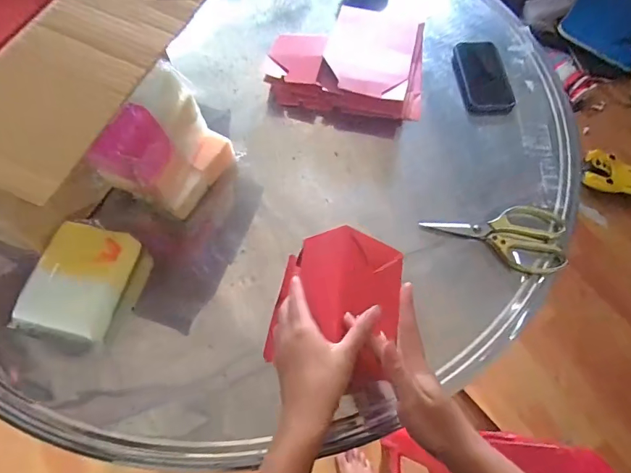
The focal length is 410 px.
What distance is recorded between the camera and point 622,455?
3.778ft

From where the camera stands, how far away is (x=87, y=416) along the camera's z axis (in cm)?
49.0

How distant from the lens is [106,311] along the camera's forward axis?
1.746 ft

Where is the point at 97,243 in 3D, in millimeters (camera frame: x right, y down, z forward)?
(-286, 9, 546)

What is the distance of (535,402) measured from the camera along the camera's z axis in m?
1.200

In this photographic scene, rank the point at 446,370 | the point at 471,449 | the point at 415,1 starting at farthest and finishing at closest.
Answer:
the point at 415,1 → the point at 446,370 → the point at 471,449

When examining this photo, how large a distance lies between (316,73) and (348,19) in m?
0.181

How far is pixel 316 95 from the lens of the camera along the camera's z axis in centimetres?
71.0

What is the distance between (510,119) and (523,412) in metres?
0.902

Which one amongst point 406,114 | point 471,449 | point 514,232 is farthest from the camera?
point 406,114

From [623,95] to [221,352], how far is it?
6.517 feet

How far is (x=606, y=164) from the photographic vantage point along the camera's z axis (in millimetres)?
1482

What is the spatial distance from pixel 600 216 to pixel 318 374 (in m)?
1.585

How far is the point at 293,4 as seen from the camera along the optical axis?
867 mm

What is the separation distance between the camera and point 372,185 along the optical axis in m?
0.657

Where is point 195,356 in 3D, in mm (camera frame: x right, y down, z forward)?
(-153, 153, 528)

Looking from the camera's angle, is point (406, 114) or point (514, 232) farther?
point (406, 114)

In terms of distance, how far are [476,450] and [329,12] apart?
0.818 meters

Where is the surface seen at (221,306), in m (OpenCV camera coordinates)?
(-0.126, 0.093, 0.556)

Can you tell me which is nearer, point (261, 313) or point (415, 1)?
point (261, 313)

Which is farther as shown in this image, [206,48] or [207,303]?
[206,48]

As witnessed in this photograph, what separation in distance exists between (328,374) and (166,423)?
259 mm

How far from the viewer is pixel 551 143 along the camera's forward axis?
687 mm
